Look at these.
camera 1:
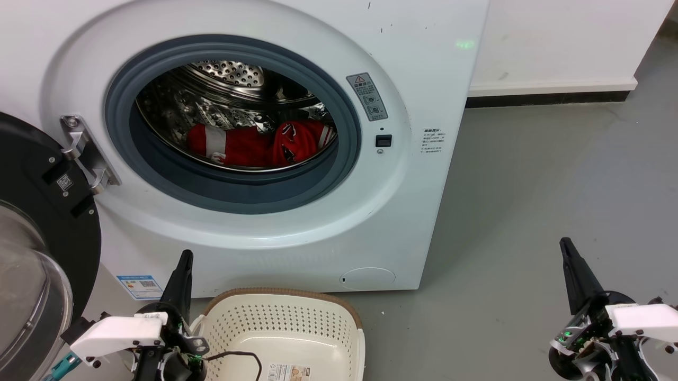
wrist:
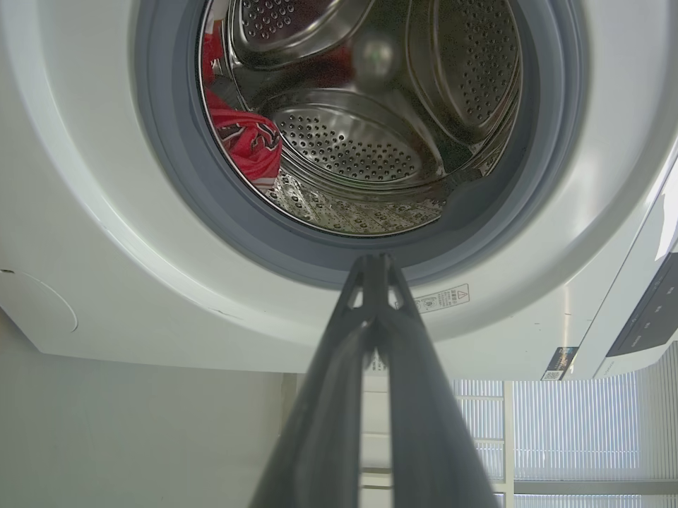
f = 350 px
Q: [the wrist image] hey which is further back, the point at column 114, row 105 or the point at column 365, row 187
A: The point at column 365, row 187.
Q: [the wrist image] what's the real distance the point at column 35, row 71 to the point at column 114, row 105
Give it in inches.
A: About 2.2 inches.
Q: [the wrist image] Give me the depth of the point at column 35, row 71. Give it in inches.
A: About 11.1 inches.
